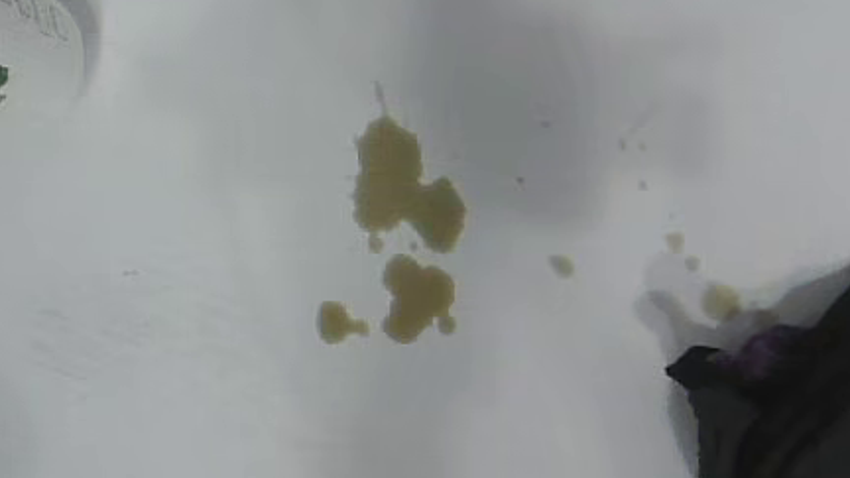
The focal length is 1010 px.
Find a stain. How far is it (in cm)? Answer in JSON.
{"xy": [422, 290], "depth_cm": 35.5}
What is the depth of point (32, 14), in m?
0.344
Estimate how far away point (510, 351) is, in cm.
34.5
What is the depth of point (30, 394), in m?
0.447
